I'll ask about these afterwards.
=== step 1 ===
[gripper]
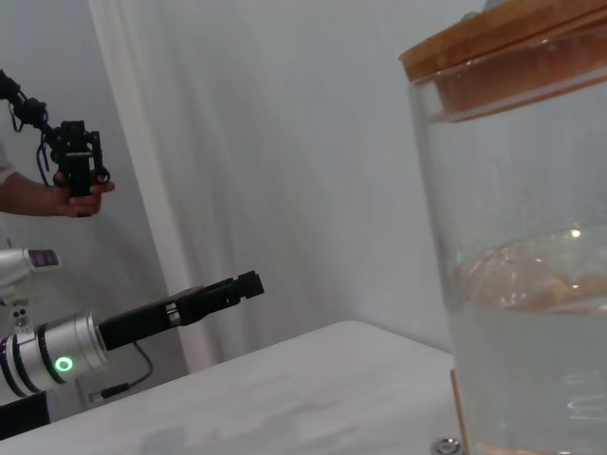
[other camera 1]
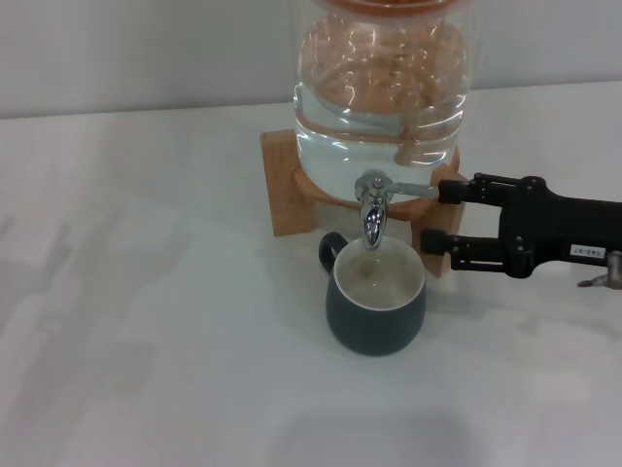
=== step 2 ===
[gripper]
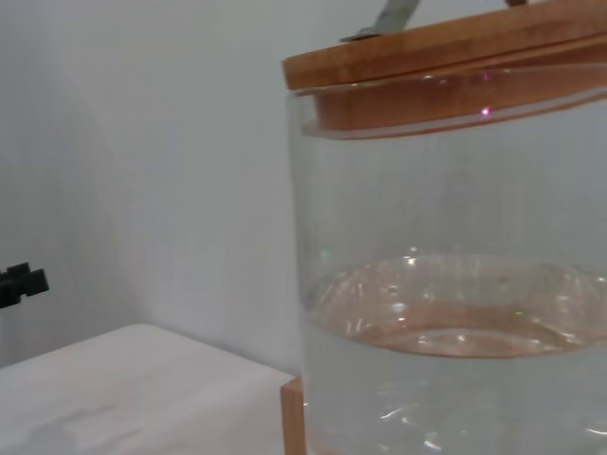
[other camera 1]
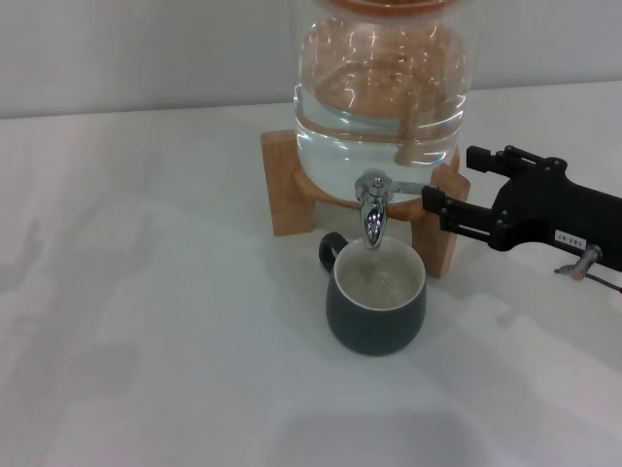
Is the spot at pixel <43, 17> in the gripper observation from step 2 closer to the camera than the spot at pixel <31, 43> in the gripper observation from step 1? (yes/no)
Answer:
Yes
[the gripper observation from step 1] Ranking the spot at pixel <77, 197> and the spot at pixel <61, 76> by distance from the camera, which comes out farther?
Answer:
The spot at pixel <61, 76>
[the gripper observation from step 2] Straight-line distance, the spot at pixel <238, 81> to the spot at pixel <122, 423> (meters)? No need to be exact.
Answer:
Approx. 0.4 metres
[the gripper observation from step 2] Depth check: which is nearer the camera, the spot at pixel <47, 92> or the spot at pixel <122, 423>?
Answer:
The spot at pixel <122, 423>
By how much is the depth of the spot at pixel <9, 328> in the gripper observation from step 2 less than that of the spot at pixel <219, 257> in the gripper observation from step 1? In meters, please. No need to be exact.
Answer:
0.2 metres
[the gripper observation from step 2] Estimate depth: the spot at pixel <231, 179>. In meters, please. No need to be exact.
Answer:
Approx. 0.6 metres
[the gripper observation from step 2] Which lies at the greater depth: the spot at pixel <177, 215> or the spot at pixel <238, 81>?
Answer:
The spot at pixel <177, 215>
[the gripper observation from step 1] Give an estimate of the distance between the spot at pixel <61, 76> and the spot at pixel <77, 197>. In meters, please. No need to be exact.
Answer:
Approx. 0.7 metres
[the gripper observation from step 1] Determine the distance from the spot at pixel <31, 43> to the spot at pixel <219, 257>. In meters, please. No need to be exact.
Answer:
Approx. 0.7 metres
